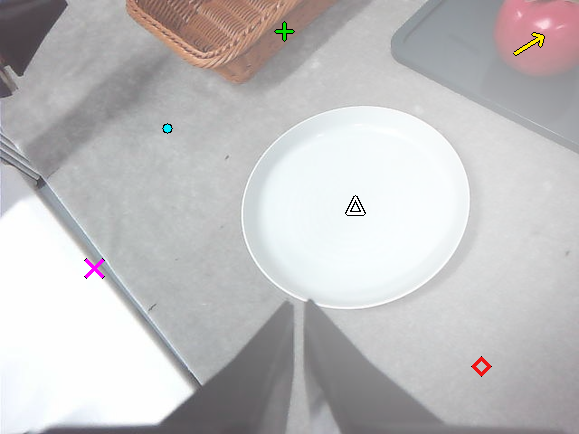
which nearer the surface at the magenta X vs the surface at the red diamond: the surface at the red diamond
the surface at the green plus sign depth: 0.436 m
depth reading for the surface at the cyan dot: 0.449 m
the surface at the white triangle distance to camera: 0.347 m
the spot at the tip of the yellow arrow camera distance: 0.309 m
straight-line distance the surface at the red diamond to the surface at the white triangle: 0.151 m
